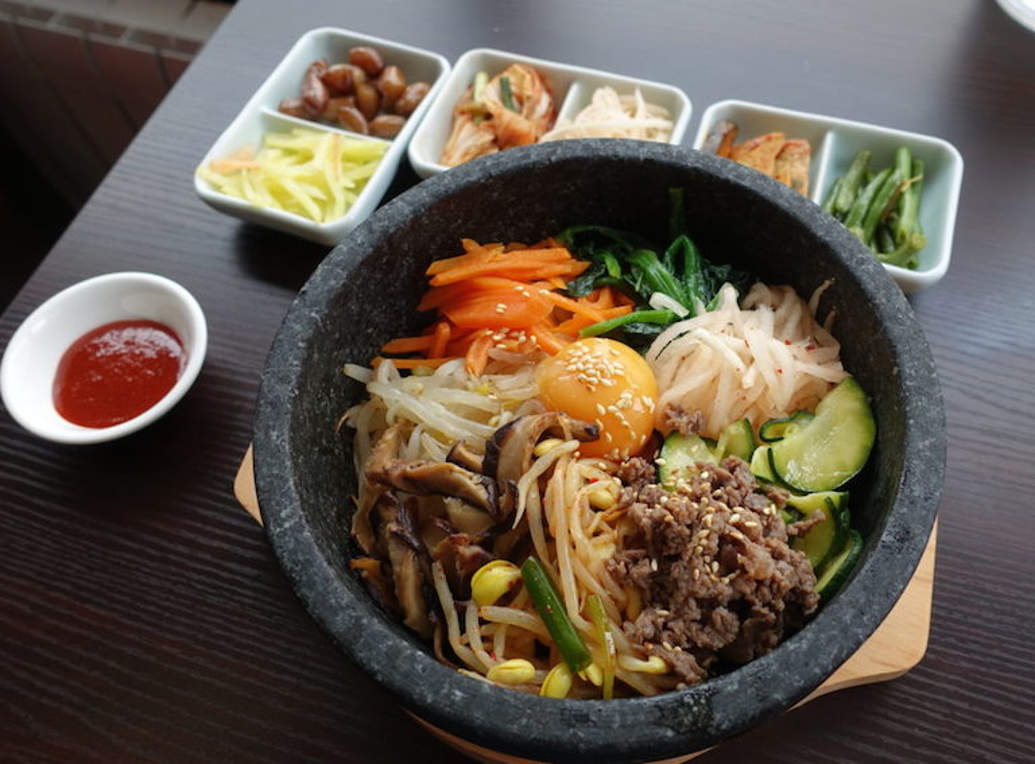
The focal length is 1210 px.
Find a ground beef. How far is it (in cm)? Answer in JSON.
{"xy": [712, 570], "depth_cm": 34.5}
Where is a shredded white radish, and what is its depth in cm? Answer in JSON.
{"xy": [745, 359], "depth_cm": 39.2}
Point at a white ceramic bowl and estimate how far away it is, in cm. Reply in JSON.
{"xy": [563, 97], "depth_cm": 54.0}
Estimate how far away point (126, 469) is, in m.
0.45
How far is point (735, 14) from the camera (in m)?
0.56
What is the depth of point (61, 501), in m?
0.44
